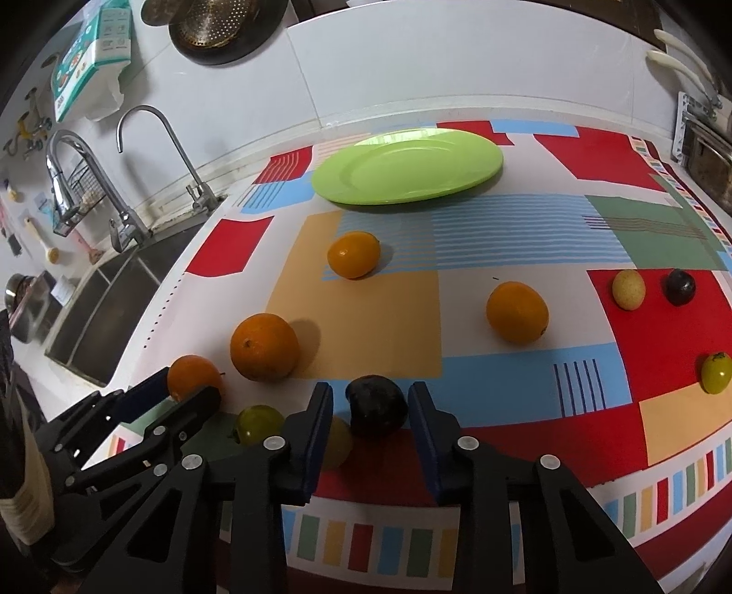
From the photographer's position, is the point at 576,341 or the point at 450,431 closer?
the point at 450,431

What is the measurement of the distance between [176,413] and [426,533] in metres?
0.132

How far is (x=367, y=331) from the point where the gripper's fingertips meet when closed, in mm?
48

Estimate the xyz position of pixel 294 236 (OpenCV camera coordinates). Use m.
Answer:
(-0.073, -0.076, 0.260)

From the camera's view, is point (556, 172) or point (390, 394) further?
point (556, 172)

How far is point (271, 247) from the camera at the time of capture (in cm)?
25.9

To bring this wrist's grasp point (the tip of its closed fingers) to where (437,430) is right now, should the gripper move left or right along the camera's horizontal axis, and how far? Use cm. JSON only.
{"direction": "right", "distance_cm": 2.1}

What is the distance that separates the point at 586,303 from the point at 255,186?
0.422 m

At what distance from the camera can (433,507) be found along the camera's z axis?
0.102 meters

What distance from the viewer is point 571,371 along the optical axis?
12.1 cm

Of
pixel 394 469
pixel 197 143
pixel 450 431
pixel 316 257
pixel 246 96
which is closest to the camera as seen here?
pixel 450 431

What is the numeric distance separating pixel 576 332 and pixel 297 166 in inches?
16.92

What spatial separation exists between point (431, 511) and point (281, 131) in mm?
542

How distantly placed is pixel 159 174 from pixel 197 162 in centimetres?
13.0

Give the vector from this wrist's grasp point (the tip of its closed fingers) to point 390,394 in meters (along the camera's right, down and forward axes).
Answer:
(0.008, -0.002, -0.009)

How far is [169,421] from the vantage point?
0.351 ft

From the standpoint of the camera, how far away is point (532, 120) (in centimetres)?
31.4

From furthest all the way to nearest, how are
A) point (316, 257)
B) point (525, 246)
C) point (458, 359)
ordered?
point (316, 257)
point (525, 246)
point (458, 359)

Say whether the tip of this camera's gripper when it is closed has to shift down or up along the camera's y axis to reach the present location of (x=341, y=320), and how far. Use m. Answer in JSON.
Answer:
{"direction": "up", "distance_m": 0.033}

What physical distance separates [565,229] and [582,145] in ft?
0.840

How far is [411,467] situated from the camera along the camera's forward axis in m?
0.116

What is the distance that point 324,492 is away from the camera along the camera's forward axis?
116 mm

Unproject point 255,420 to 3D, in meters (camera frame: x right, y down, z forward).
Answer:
(-0.056, 0.052, 0.124)

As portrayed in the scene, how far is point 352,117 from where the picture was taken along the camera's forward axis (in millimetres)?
378

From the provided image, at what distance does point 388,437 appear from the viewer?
0.128 m

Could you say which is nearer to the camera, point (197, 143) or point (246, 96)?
point (246, 96)

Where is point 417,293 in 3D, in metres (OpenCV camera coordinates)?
(0.031, -0.013, 0.179)
